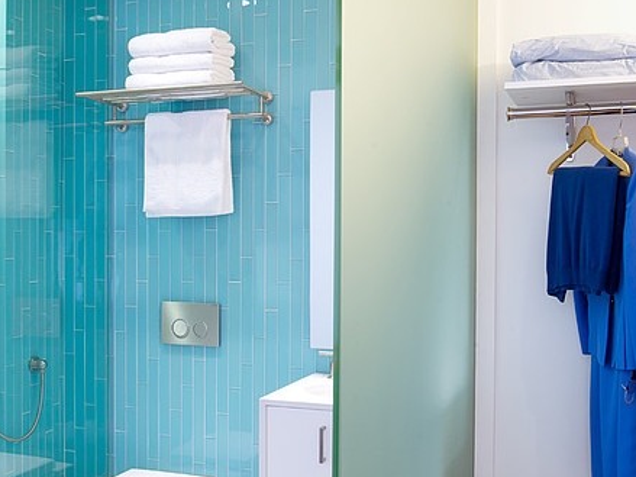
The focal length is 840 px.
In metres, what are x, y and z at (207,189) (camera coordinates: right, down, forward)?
(-0.31, -0.14, 2.34)

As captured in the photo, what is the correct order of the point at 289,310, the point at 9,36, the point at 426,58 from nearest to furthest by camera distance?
the point at 9,36 < the point at 426,58 < the point at 289,310

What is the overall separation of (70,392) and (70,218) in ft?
1.44

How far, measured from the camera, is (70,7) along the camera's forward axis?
2040 millimetres

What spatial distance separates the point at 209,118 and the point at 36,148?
2.00 ft

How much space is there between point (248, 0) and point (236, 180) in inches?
19.9

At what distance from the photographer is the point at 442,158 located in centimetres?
225

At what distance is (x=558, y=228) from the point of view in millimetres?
2423

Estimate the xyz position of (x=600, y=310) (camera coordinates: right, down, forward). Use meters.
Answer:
(0.79, 0.20, 2.40)

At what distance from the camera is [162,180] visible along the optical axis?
2335 mm

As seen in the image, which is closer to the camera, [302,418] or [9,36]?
[9,36]

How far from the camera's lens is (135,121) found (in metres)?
2.31

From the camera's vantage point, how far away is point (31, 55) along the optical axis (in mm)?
1824

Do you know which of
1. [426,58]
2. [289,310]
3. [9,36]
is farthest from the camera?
[289,310]

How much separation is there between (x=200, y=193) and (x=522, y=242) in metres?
1.07

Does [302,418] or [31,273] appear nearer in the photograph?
[31,273]

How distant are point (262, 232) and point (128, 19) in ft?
2.31

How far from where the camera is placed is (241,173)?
7.99 ft

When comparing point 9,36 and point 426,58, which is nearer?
point 9,36

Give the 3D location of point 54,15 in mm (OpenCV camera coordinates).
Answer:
(-613, -519, 1934)

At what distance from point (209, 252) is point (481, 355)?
0.98 metres

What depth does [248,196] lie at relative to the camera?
8.00 feet

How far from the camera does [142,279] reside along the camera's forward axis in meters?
2.37
